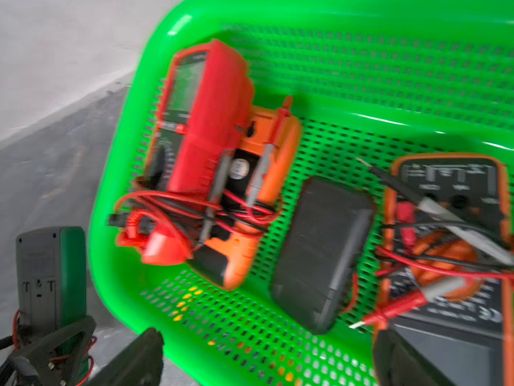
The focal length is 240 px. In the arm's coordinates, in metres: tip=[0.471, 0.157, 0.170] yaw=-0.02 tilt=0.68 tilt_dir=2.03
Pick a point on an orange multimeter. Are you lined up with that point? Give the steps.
Orange multimeter: at (460, 330)
Going straight down, the gripper lands at: (321, 285)
Gap right in the image ≈ 0.092 m
Gap up in the image ≈ -0.019 m
Image right, in the arm's axes = (cos(yaw), sin(yaw)) = (cos(-0.02), sin(-0.02)) = (1.000, -0.020)
Image up, in the arm's axes = (-sin(yaw), cos(yaw)) = (0.020, 1.000)
Move = gap right · image right + gap up · image up = 0.092 · (1.000, -0.020) + (-0.019) · (0.020, 1.000) = (0.092, -0.021) m
Goal = tip + move = (0.471, 0.157) + (0.092, -0.021) = (0.563, 0.136) m
Length of the move = √(0.092² + (-0.021)²) = 0.094 m
Lined up (within 0.02 m)? 0.094 ≥ 0.02, so no
